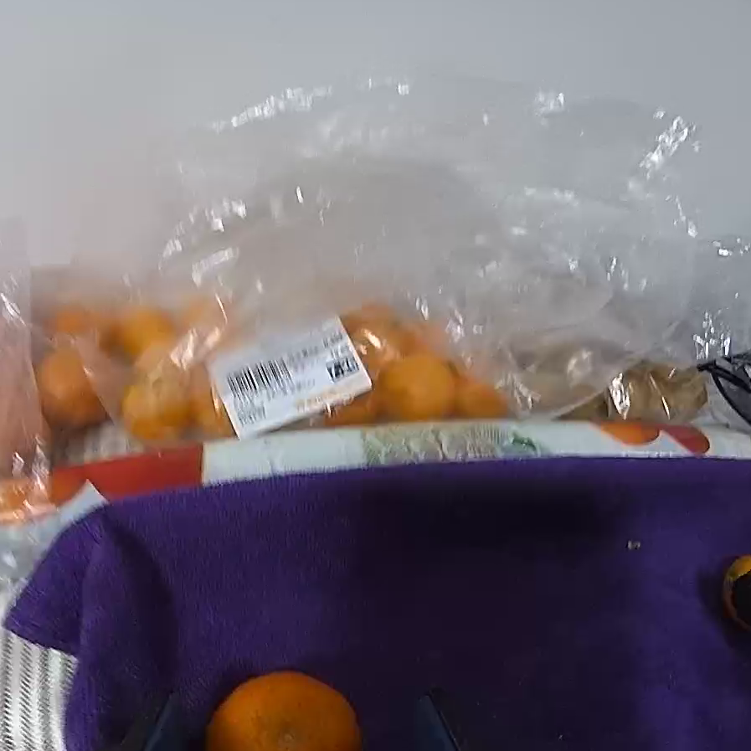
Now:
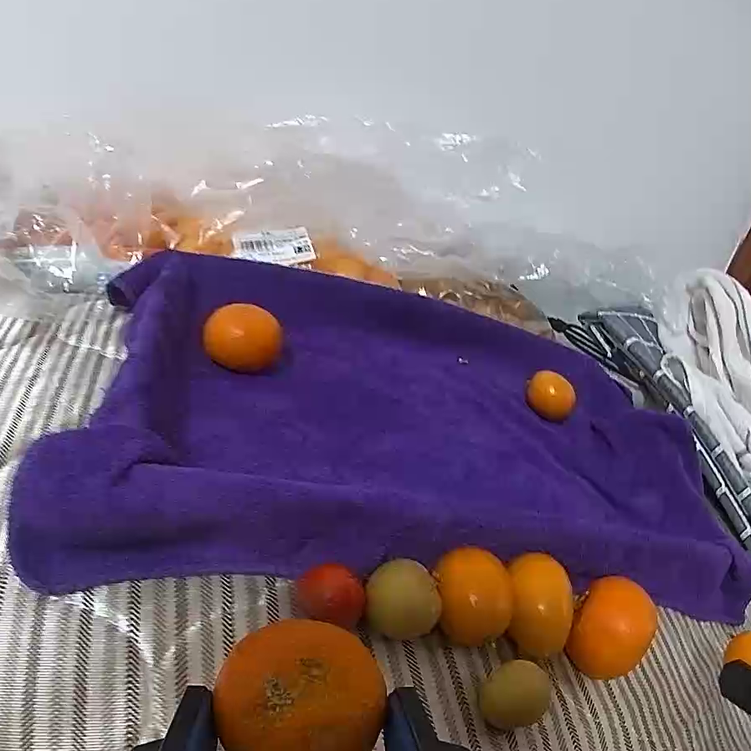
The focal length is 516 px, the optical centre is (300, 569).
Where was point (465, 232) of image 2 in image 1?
[592, 262]
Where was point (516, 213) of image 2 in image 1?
[662, 223]
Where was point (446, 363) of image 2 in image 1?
[616, 570]
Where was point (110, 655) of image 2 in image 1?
out of view
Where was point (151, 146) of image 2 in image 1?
[37, 218]
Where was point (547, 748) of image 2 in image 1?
out of view
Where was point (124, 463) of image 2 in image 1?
out of view
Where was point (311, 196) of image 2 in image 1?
[334, 251]
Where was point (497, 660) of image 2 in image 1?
out of view
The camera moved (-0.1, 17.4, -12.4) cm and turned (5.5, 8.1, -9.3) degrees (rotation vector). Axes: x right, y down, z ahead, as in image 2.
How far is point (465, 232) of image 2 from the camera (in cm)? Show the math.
Match in image 1: (592, 262)
Lens distortion: too large to triangulate
Estimated depth ~ 34.6 cm
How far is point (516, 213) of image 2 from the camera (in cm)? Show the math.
Match in image 1: (662, 223)
Lens distortion: too large to triangulate
Estimated depth ~ 33.3 cm
